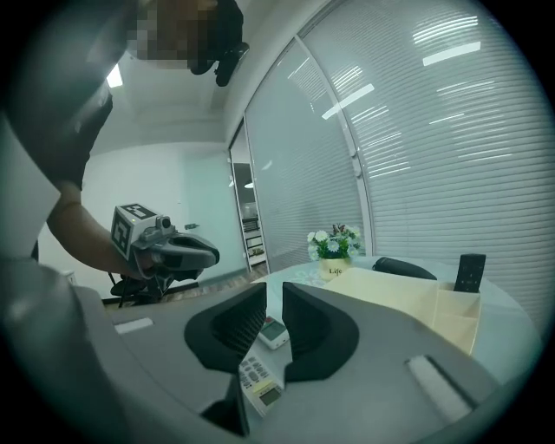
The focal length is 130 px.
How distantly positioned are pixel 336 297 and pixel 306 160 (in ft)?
2.74

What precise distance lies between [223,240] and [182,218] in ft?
2.42

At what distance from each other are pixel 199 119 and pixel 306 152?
249.5 cm

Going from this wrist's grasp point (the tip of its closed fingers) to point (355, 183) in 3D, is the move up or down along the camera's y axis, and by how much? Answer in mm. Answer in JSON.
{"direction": "up", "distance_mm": 226}

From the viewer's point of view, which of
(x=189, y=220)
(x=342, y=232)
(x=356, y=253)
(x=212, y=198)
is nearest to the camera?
(x=356, y=253)

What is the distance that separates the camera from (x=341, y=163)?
0.59 meters

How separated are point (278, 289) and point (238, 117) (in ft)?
6.72

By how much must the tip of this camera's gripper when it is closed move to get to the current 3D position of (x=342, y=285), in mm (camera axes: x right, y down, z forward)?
(127, 68, 105)

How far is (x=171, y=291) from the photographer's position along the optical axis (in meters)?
1.58

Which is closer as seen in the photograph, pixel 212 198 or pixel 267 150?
pixel 267 150

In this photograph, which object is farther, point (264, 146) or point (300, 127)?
point (264, 146)

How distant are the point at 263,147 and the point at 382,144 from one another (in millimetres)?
1014

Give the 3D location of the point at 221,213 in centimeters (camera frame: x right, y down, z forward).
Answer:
(-92.3, -10.0, 206.7)

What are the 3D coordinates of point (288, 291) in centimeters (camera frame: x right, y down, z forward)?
(0.9, 5.7, 9.5)

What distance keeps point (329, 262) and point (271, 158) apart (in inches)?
38.64

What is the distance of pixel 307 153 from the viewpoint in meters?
0.76

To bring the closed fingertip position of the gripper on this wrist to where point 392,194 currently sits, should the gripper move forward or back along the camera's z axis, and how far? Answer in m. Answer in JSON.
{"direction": "forward", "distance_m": 0.328}

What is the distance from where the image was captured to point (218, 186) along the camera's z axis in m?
2.06

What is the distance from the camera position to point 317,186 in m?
0.75

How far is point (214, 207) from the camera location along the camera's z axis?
2.01 m

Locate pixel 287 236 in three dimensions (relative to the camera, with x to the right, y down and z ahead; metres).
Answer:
(0.083, 0.138, 1.084)

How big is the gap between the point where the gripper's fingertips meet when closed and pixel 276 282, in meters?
0.40

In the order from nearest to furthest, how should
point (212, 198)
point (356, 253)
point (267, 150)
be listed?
point (356, 253) → point (267, 150) → point (212, 198)

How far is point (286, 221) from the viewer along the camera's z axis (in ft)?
3.48

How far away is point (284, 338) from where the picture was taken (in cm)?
19.9

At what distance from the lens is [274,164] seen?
1.06 metres

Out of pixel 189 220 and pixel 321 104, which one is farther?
pixel 189 220
